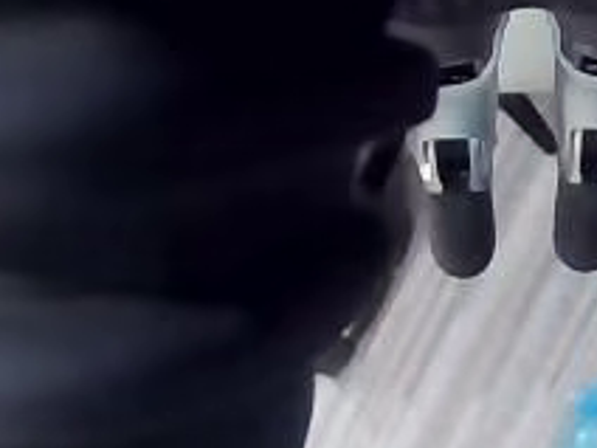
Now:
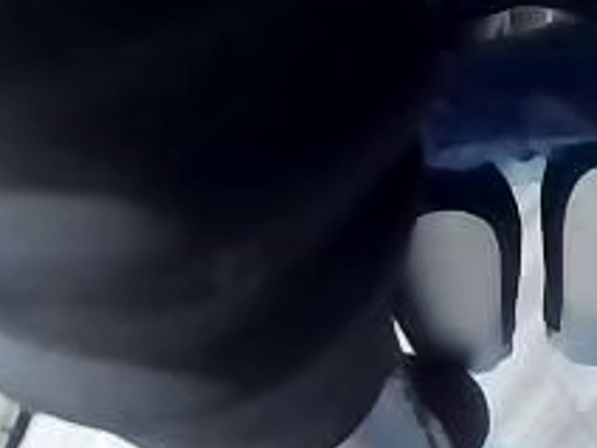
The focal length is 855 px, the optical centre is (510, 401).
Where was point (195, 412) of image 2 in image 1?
on the gripper
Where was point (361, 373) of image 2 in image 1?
on the gripper
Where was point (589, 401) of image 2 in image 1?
out of view
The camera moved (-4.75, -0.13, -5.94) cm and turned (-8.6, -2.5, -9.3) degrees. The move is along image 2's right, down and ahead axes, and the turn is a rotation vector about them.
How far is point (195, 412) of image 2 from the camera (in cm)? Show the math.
Same point in image 1: it moves with the camera, so can't triangulate
Estimated depth ≈ 7.7 cm
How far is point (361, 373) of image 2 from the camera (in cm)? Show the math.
Same point in image 1: it moves with the camera, so can't triangulate
Estimated depth ≈ 8.9 cm
